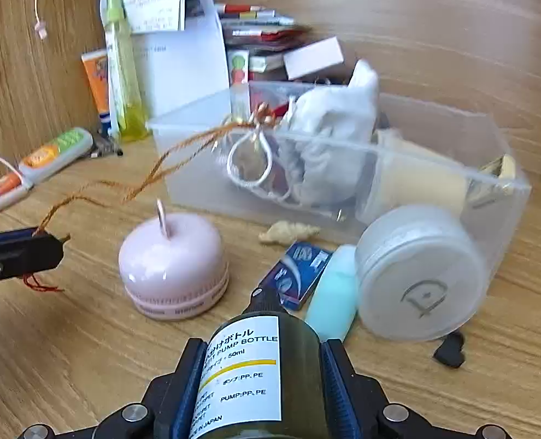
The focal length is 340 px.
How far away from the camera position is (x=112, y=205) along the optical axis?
288mm

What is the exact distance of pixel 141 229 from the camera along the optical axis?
7.08 inches

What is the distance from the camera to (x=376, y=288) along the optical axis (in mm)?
141

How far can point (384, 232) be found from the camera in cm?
14.4

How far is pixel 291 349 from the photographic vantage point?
0.300 ft

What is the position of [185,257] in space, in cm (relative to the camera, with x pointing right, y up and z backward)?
(-4.2, -1.8, -16.2)

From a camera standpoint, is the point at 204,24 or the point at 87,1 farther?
the point at 87,1

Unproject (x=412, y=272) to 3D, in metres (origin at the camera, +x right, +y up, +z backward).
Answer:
(0.061, -0.021, -0.134)

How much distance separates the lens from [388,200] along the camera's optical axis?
0.189 meters

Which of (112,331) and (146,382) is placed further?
(112,331)

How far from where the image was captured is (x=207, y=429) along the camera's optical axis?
6.8cm

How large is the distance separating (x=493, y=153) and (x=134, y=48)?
437 mm

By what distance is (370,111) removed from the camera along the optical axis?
8.50 inches

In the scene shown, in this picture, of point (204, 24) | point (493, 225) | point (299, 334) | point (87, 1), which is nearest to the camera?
point (299, 334)

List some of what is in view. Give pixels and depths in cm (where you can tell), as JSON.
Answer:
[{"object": "dark green pump bottle", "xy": [262, 395], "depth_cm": 7.4}, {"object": "bin", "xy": [508, 199], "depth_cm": 14.7}, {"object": "blue packet", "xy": [295, 272], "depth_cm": 19.4}, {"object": "round clear lid", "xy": [421, 275]}, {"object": "cord", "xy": [151, 177]}]

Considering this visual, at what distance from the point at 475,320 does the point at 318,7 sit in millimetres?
414

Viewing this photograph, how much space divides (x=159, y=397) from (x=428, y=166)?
162 mm

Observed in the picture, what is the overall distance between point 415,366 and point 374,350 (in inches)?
0.90
